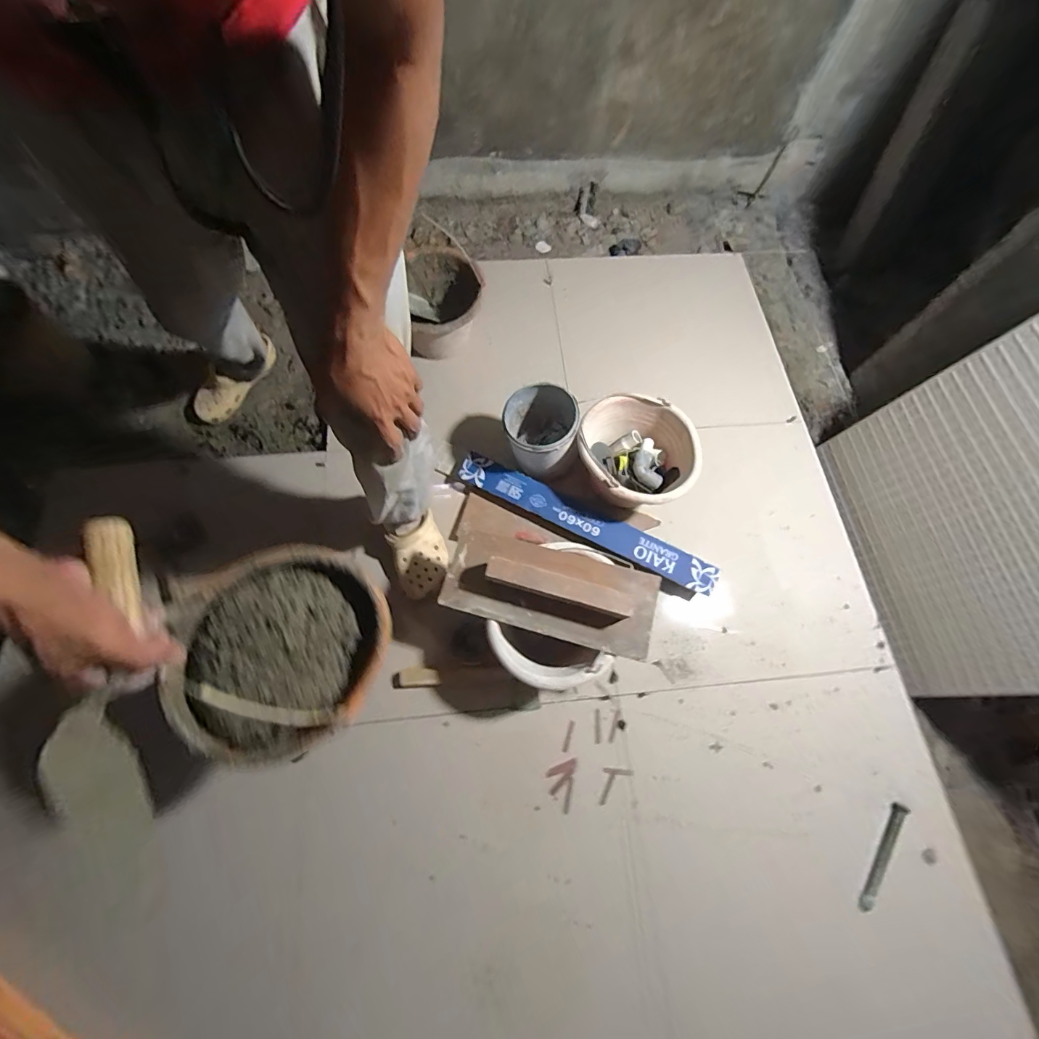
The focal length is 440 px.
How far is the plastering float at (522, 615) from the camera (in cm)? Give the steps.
Opposite edges: (450, 566), (653, 621)
Physical size ≈ 36.7 cm
Size in the image = √((653 − 450)² + (621 − 566)²) = 210 px
Distance = focal length × physical size / size in the image = 440 × 36.7 / 210 = 76.9 cm
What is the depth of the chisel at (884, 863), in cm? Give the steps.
Opposite edges: (901, 804), (864, 912)
Physical size ≈ 20.7 cm
Size in the image = √((901 − 864)² + (912 − 804)²) = 114 px
Distance = focal length × physical size / size in the image = 440 × 20.7 / 114 = 79.9 cm
